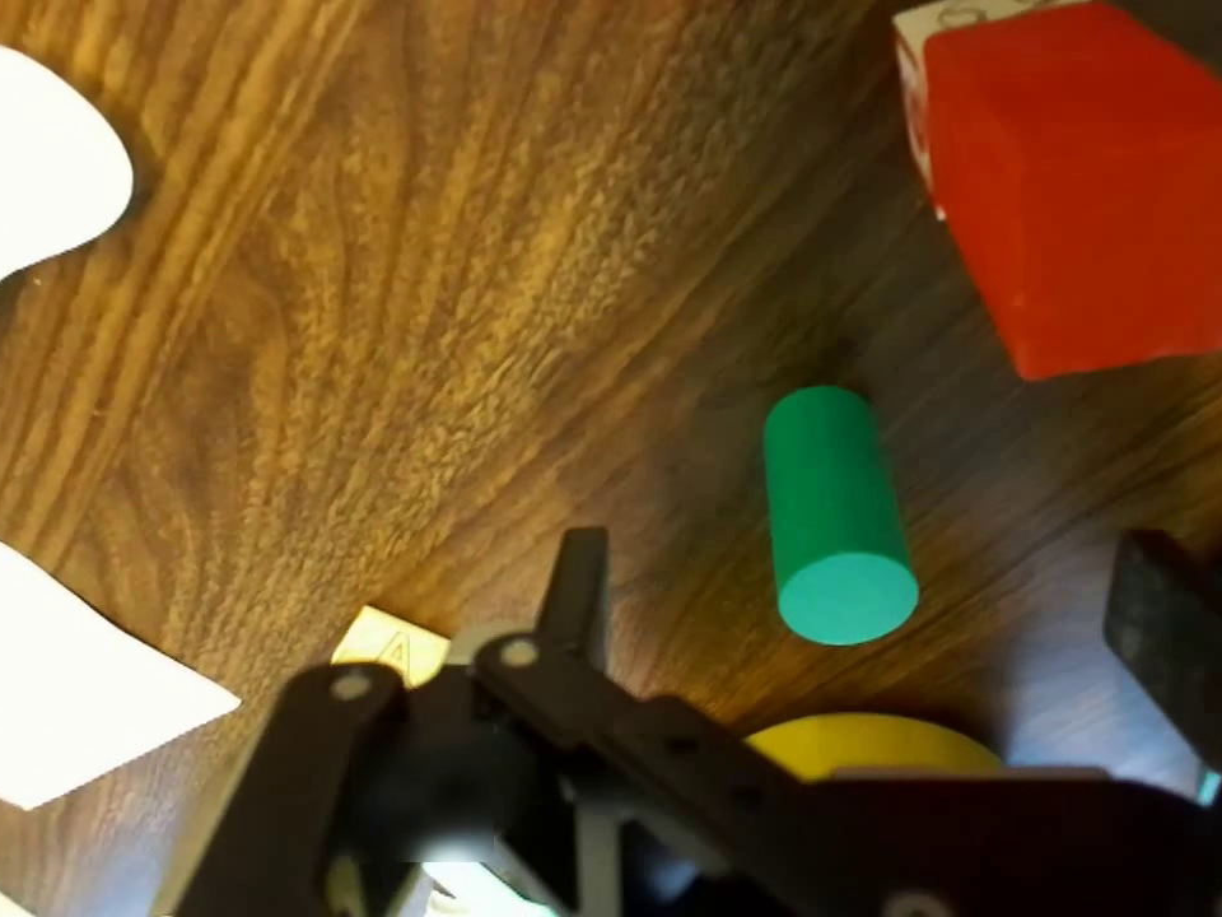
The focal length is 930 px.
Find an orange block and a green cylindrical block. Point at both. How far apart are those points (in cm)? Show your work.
Orange block: pixel (1101, 161), depth ≈ 10.4 cm
Green cylindrical block: pixel (847, 583), depth ≈ 18.5 cm
Offset across the image ≈ 5.9 cm
Depth offset = 18.5 - 10.4 = 8.1 cm
Distance = sqrt(offset across the image^2 + depth offset^2) = sqrt(5.9^2 + 8.1^2) = 10.0 cm
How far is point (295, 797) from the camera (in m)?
0.090
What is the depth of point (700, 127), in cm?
19.2
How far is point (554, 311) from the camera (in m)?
0.220
